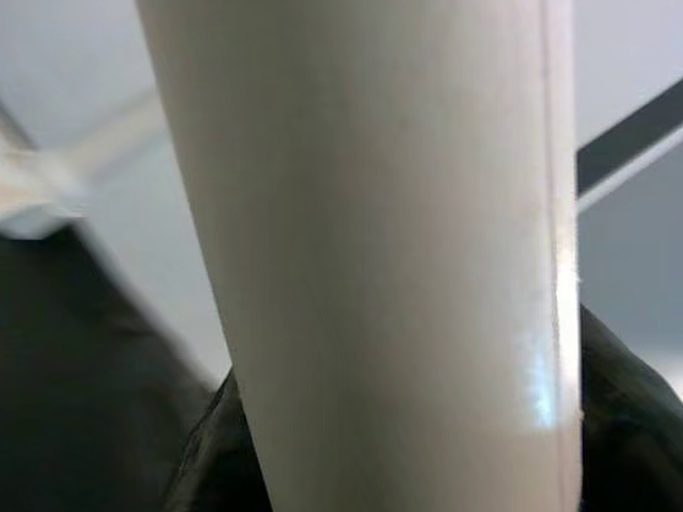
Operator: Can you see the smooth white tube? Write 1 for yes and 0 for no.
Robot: 1
